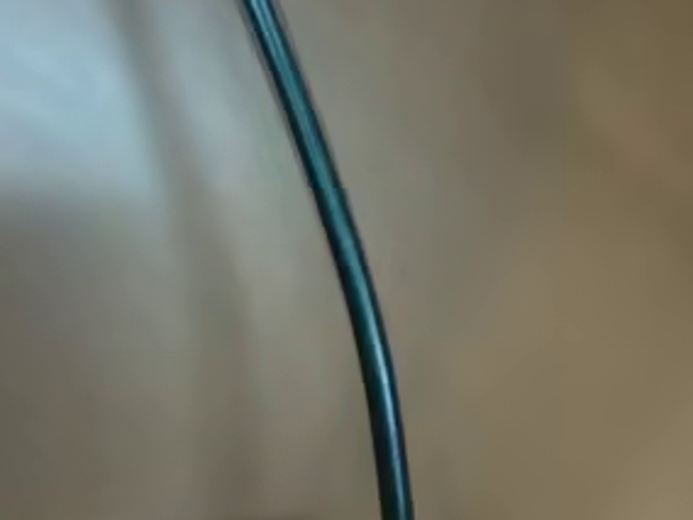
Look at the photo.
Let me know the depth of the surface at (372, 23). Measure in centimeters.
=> about 13 centimeters
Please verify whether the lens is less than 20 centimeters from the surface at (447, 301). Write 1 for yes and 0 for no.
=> 1
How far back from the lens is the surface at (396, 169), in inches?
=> about 5 inches
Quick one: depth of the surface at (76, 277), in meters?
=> about 0.11 meters
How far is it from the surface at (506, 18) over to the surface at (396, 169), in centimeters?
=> about 4 centimeters
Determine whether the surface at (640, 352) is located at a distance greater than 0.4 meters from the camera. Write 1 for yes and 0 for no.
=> 0
